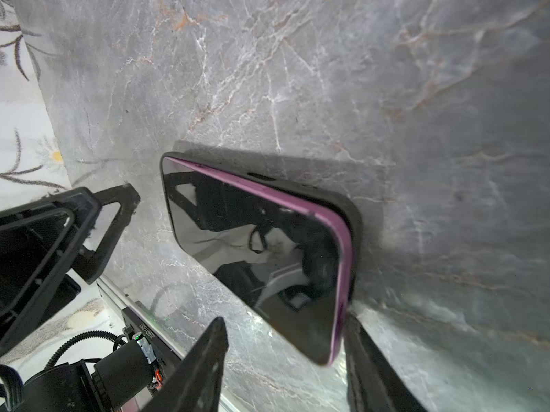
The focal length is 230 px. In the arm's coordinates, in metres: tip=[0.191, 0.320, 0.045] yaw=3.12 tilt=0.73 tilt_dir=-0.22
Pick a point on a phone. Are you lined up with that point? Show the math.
Phone: at (266, 230)
Where the gripper would land, going straight down: (306, 304)
Gap right in the picture: about -0.023 m
Gap up in the picture: about 0.029 m
Picture right, in the arm's axes = (cos(yaw), sin(yaw)) = (cos(3.12), sin(3.12)) = (-1.000, 0.022)
Picture up, in the arm's axes = (-sin(yaw), cos(yaw)) = (-0.022, -1.000)
Move = gap right * picture right + gap up * picture up = -0.023 * (-1.000, 0.022) + 0.029 * (-0.022, -1.000) = (0.022, -0.030) m
New position = tip + move = (0.191, 0.320) + (0.022, -0.030) = (0.213, 0.290) m
Length of the move = sqrt(0.022^2 + (-0.030)^2) = 0.037 m
Lined up (within 0.02 m)? 0.037 >= 0.02, so no
